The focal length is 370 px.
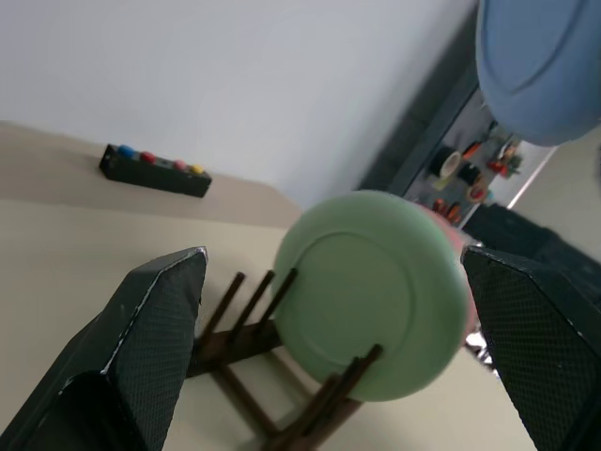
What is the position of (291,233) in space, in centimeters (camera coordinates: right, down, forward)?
(-0.7, 0.5, 36.2)

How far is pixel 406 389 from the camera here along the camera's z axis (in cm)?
30.6

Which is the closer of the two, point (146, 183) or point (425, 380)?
point (425, 380)

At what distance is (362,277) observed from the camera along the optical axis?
0.315 meters

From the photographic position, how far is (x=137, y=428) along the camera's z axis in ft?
0.208

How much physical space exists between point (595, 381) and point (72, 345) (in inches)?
3.40

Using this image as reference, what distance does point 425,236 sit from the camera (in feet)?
0.961

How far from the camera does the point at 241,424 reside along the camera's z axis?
280mm

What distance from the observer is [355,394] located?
1.051 feet

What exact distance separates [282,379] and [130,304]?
1.018ft

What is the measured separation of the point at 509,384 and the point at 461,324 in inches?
8.93

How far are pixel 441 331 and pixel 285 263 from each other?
0.497ft

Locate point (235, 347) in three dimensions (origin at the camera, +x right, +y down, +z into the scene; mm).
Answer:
(-57, 106, 331)

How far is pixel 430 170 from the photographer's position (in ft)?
3.892

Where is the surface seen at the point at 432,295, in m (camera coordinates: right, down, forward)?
(0.103, 0.051, 0.285)

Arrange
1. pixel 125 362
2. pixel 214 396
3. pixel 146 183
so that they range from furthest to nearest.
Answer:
pixel 146 183, pixel 214 396, pixel 125 362

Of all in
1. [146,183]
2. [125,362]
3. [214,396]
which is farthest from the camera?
[146,183]

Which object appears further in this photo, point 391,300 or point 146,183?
point 146,183

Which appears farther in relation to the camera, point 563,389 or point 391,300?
point 391,300

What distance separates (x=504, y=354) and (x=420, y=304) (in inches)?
8.47

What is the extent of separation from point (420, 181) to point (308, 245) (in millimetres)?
932

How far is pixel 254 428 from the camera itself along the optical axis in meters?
0.283

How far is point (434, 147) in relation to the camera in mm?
1124
